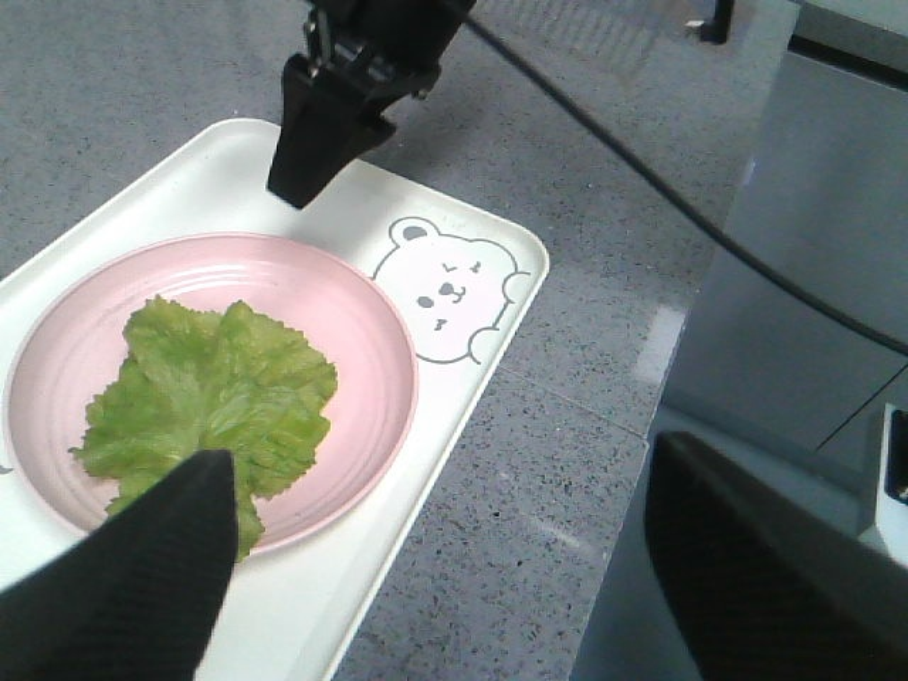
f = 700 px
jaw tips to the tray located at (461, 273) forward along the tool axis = 0.335 meters.
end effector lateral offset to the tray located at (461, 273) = 0.022 meters right.
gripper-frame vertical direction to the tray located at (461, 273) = Down.
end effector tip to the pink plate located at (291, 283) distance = 0.333 meters.
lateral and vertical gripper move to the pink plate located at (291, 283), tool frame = 0.086 meters left, 0.073 meters down.
